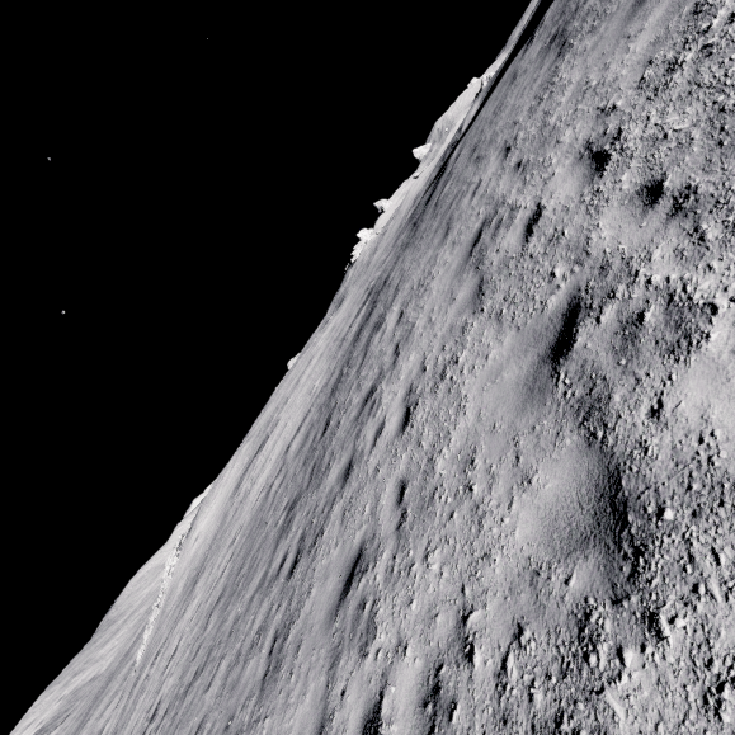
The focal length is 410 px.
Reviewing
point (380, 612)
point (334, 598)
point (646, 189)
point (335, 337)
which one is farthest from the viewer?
point (335, 337)

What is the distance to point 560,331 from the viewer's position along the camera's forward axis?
146 inches

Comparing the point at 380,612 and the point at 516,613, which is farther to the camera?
the point at 380,612

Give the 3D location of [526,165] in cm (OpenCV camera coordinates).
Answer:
(265, -336, 662)

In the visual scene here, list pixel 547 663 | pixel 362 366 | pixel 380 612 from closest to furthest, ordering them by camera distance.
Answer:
1. pixel 547 663
2. pixel 380 612
3. pixel 362 366

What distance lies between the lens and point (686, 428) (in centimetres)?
223

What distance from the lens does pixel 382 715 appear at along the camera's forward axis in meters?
3.53

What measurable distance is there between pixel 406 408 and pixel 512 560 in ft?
11.8

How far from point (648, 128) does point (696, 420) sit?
10.7 ft

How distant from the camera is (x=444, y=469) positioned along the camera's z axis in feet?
14.8

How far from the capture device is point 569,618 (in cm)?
237

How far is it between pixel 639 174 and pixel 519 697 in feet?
14.1

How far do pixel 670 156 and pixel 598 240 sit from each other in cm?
83

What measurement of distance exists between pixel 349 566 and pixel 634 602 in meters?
4.18

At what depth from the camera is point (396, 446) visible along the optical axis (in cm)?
612

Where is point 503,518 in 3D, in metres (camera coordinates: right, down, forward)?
(1.11, 1.23, 3.28)

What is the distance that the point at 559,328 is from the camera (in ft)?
12.3

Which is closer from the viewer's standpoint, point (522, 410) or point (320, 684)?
point (522, 410)

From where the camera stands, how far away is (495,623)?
286cm

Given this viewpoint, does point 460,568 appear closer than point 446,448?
Yes

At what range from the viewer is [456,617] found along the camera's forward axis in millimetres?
3253

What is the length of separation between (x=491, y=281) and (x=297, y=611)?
6.03 m

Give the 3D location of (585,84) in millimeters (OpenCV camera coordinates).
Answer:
(3241, -4198, 5854)
